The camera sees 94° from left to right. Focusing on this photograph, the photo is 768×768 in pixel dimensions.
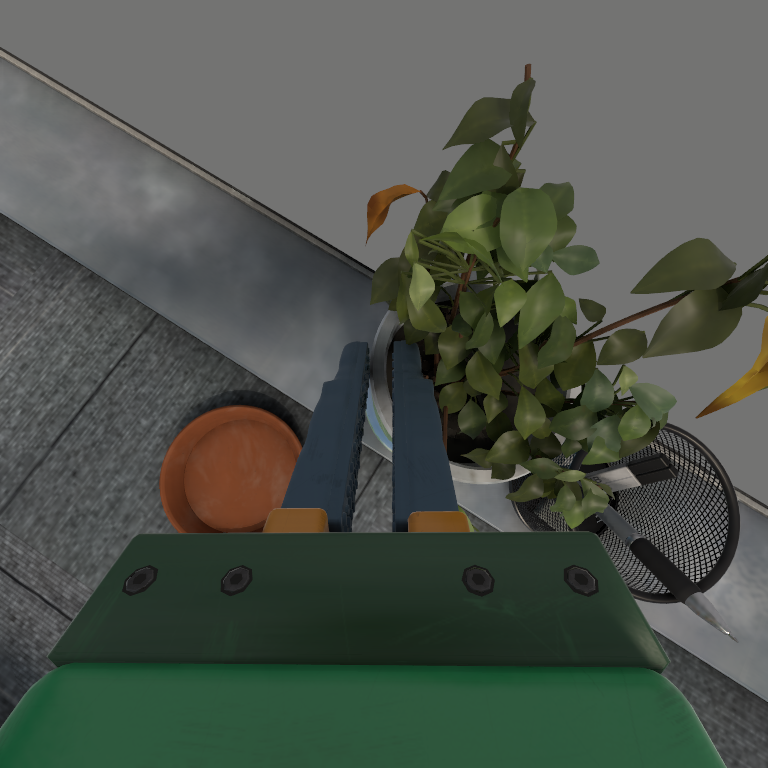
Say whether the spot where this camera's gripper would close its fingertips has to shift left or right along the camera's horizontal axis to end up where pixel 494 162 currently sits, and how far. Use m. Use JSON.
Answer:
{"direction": "right", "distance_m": 0.029}

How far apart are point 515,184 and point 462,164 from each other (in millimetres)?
15

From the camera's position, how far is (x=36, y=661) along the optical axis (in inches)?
14.10

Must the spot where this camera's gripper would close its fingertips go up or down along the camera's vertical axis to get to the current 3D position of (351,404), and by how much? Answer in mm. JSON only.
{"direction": "down", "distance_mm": 19}

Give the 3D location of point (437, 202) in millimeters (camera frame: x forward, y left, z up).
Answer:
(102, -15, 52)

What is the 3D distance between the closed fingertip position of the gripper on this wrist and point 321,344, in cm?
13.4

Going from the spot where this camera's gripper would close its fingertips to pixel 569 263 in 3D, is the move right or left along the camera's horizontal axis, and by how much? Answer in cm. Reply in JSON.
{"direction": "right", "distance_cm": 5.3}

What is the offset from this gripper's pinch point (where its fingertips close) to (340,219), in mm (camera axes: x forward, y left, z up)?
(91, 30, 107)

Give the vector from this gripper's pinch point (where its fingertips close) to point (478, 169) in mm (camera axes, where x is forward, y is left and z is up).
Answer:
(-77, -25, 42)

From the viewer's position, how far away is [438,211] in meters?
0.113

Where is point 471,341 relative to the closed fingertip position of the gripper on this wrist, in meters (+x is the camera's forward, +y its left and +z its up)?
(-0.049, -0.030, 0.002)

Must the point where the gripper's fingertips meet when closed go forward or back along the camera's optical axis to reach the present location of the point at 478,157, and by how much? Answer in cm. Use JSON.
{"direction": "back", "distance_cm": 7.7}

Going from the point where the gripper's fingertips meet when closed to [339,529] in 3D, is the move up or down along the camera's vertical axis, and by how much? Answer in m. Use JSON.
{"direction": "down", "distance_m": 0.044}

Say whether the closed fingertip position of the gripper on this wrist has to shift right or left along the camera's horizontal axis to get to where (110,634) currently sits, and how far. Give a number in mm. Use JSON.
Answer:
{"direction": "left", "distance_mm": 36}

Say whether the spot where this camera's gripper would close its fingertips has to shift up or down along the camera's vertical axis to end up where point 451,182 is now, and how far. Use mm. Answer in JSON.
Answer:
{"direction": "up", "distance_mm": 41}

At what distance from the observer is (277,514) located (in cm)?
7.5

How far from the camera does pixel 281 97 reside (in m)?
0.184

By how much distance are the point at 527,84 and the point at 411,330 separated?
0.292ft

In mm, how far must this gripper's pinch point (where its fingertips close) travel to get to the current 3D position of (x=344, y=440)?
73
